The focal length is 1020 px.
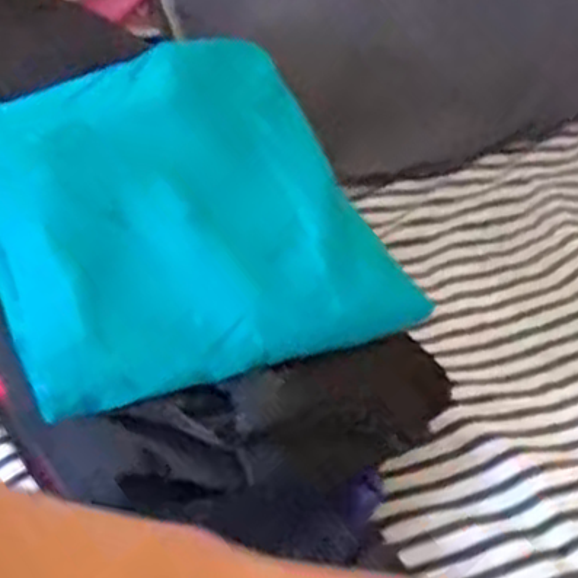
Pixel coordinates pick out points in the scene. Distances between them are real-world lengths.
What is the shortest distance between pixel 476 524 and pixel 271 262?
0.748 ft

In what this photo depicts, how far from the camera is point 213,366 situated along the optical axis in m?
0.63

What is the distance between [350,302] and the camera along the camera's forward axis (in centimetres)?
67.3

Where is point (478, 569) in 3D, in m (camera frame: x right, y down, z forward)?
(0.121, 0.182, 0.694)

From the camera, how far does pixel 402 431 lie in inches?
26.93

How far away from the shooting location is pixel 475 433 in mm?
786

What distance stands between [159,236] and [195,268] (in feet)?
0.12

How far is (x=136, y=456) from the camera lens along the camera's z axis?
63.3cm

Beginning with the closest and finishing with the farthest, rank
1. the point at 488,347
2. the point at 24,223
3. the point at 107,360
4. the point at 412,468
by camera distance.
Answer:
the point at 107,360, the point at 24,223, the point at 412,468, the point at 488,347

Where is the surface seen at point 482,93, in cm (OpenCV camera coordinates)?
(21.7, -22.1, 117.1)

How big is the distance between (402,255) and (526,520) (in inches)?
11.32

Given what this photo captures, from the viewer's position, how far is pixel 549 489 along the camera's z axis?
2.464ft

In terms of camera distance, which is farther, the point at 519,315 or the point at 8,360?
the point at 519,315

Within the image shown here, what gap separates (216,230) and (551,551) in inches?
12.14

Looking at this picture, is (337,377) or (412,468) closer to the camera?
(337,377)

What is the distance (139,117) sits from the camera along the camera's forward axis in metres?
0.73

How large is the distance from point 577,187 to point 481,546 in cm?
45.6

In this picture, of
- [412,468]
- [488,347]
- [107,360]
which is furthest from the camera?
[488,347]

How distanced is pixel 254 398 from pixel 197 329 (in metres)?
0.06

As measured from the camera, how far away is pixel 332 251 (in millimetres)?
696

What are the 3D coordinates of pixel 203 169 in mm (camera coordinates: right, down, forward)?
(-61, -85, 718)

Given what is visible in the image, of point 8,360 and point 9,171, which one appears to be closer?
point 9,171

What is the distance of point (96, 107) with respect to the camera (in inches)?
28.64
